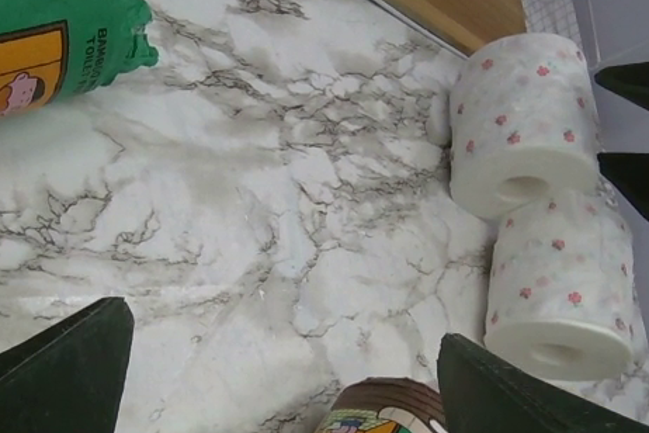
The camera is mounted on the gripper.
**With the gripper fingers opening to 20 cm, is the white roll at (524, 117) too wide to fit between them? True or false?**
false

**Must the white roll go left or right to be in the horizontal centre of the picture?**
left

